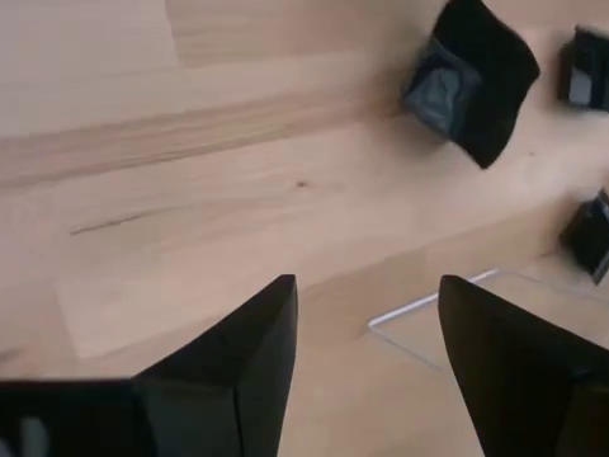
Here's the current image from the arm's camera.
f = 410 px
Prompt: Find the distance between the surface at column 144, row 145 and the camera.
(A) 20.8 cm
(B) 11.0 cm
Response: A

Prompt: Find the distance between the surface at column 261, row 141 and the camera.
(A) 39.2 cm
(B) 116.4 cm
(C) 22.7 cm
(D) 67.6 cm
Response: C

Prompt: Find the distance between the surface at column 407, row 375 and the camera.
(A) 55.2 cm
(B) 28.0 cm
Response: B

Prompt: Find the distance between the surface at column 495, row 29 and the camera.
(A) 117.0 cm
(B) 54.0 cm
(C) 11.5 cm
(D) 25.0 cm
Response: D

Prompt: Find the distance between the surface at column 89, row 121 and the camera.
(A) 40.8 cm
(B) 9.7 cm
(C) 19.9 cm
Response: C

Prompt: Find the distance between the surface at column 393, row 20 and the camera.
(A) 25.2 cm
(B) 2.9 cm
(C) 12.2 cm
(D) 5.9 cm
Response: A

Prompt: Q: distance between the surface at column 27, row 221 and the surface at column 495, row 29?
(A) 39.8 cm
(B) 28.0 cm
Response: B

